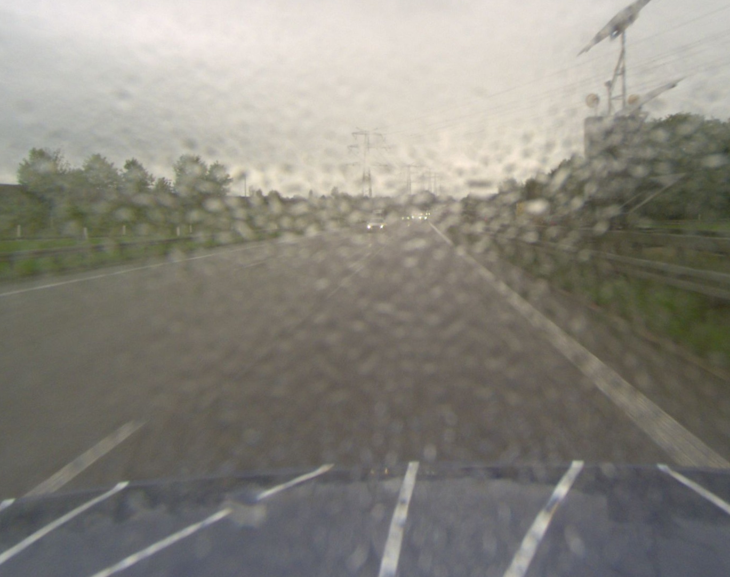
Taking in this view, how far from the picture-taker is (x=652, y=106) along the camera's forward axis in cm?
879

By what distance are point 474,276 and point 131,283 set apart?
9663 millimetres

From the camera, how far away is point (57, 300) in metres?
12.0

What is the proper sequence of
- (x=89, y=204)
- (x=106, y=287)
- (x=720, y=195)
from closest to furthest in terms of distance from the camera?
(x=106, y=287) < (x=89, y=204) < (x=720, y=195)

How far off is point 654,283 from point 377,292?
5637 millimetres

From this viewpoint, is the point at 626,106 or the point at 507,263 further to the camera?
the point at 507,263

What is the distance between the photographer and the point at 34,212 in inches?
1788

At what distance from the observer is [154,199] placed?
2453 inches

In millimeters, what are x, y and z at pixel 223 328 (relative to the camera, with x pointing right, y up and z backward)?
(-2163, -576, -8097)

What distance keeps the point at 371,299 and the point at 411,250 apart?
42.4 ft

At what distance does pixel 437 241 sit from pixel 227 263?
43.1 ft

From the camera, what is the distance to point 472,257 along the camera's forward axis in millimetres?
18062

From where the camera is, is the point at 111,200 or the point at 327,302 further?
the point at 111,200

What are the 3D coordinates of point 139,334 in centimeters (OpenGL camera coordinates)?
(-334, -63, -794)

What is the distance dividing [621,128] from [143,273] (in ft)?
50.5

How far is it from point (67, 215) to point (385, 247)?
37352mm

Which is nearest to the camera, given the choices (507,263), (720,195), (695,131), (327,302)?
(327,302)

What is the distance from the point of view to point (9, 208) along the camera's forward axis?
144 ft

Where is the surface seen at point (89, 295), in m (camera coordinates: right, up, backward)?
(-6.45, -0.08, -12.48)

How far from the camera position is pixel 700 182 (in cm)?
6285

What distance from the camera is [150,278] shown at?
52.1 feet

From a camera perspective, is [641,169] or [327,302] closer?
[327,302]

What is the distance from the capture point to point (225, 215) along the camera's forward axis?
242 feet
